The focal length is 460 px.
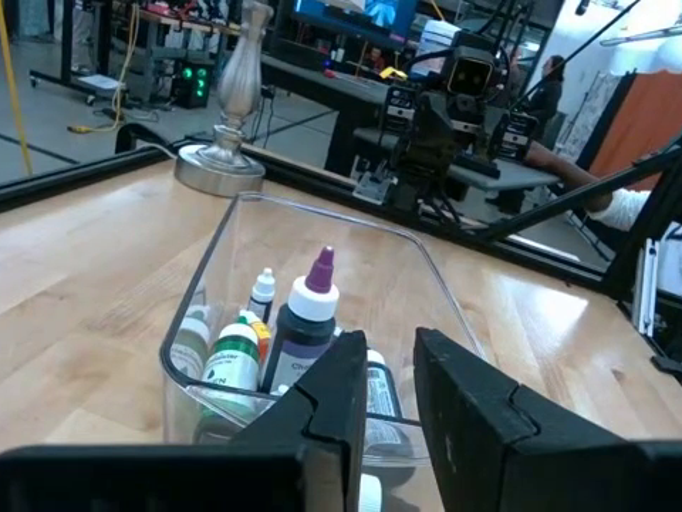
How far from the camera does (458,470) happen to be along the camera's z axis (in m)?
0.076

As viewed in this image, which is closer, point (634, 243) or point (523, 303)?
point (523, 303)

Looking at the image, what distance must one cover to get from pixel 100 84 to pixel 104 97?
10.5 cm

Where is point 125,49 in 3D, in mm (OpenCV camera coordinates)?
(-1989, -1909, 4241)

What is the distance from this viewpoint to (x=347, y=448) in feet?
0.200

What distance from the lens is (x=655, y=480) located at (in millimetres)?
35

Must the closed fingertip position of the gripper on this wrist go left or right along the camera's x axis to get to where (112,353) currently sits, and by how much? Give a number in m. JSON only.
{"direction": "left", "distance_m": 0.166}

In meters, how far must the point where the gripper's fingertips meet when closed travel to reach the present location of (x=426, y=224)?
0.645

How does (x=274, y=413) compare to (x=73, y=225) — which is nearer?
(x=274, y=413)

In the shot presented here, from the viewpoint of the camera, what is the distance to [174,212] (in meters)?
0.541

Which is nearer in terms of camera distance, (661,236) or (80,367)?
(80,367)

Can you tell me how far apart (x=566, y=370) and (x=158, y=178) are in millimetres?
551

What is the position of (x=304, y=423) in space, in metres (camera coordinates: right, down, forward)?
(-0.005, 0.023, 0.063)

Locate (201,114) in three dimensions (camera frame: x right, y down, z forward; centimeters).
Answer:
(-132.3, -133.6, 435.4)

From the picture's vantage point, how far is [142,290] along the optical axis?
15.17 inches

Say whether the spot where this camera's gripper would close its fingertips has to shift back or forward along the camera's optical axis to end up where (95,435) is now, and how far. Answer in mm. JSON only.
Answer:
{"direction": "forward", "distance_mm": 141}

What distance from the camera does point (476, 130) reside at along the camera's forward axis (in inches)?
21.52

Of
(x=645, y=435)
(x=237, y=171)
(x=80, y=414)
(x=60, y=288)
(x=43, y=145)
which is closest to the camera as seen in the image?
(x=80, y=414)

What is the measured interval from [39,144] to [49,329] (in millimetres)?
3141

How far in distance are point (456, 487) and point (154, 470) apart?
59mm

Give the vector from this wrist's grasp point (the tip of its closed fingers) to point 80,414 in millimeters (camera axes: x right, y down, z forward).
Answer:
(-159, 70, 151)

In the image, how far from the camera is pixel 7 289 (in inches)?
13.34

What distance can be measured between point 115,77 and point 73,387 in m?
4.720

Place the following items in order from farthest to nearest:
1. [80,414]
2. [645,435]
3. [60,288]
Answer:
[645,435]
[60,288]
[80,414]

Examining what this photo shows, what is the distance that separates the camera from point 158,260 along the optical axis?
0.435 m

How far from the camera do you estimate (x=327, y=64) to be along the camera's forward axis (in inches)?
54.19

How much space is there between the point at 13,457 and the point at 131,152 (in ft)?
2.260
